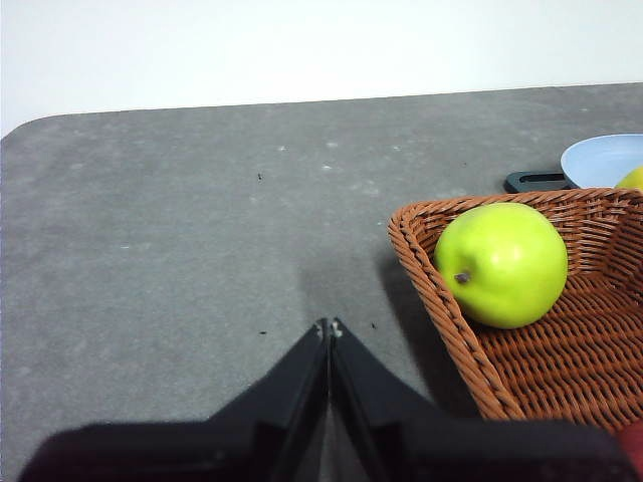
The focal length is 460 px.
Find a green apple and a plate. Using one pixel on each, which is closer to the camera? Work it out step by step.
Green apple: at (502, 263), depth ≈ 24.0 cm
Plate: at (603, 160), depth ≈ 48.9 cm
Compare the depths: 24.0 < 48.9
Closer: green apple
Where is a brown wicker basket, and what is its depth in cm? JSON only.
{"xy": [563, 351], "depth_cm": 26.6}
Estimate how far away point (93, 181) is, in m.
0.49
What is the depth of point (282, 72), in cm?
70.5
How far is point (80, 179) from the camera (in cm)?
50.0
